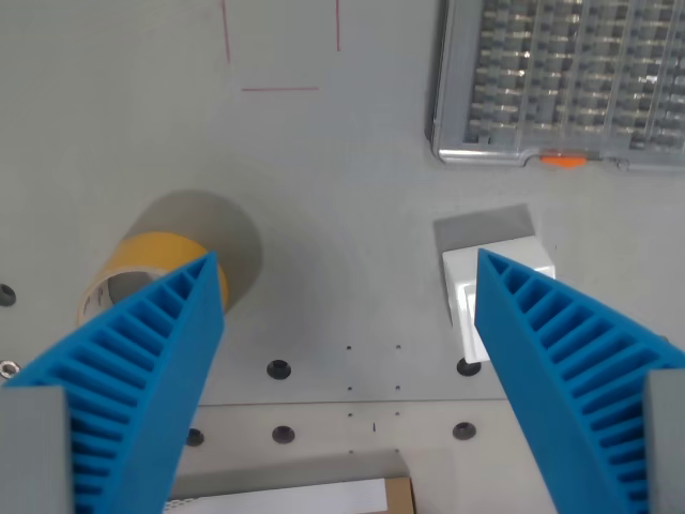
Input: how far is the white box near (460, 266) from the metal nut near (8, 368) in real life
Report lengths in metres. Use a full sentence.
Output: The distance of the metal nut near (8, 368) from the white box near (460, 266) is about 0.333 metres.
